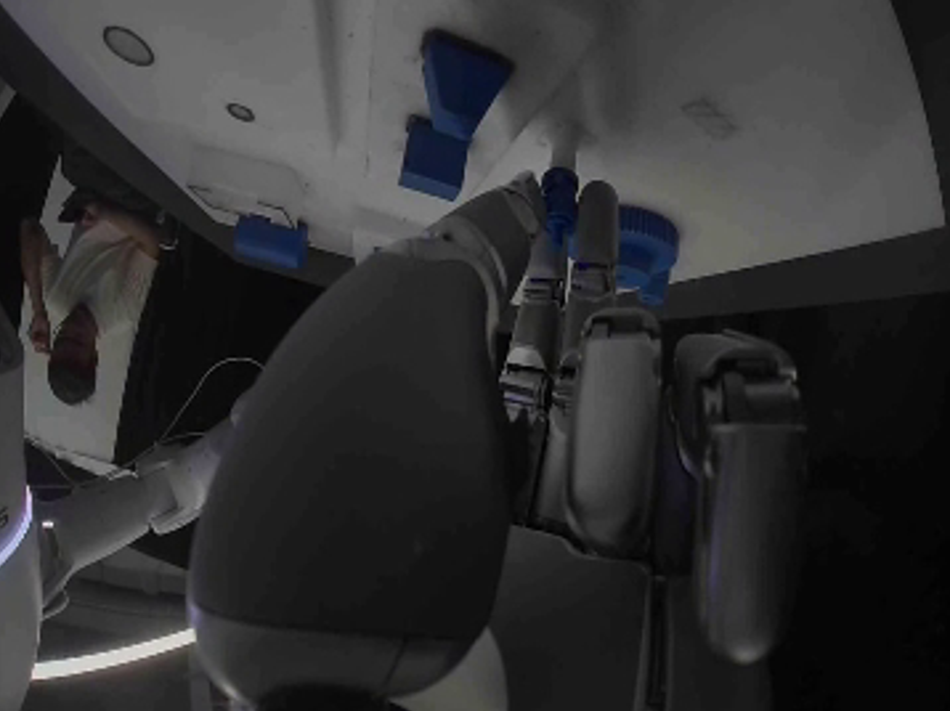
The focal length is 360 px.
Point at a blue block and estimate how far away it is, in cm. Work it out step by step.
Pixel: (463, 78)
Edges: (423, 70), (489, 104)
Span in the image = sqrt((489 - 423)^2 + (104 - 70)^2) = 74 px
Actual span: about 1.8 cm
Depth = focal length * actual span / span in the image = 360 * 1.8 / 74 = 8.8 cm
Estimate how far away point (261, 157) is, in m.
0.184
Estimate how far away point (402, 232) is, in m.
0.245
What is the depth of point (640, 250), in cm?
16.5
